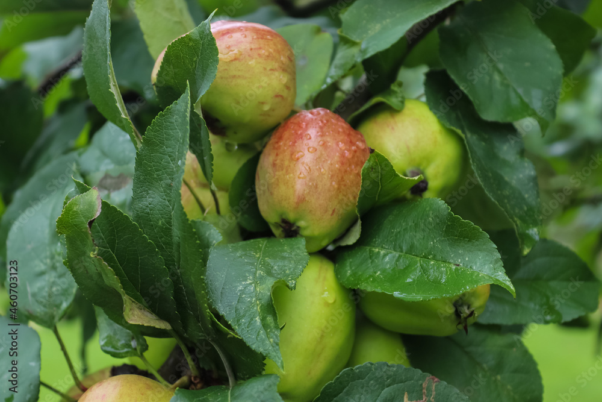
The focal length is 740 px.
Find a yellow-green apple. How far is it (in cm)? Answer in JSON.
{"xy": [425, 312], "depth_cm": 37.0}
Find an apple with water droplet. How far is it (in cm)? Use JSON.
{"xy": [312, 177], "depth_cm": 36.3}
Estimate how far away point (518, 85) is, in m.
0.435
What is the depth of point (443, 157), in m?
0.410
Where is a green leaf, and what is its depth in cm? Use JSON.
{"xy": [170, 211], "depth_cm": 34.3}
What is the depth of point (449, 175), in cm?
41.5
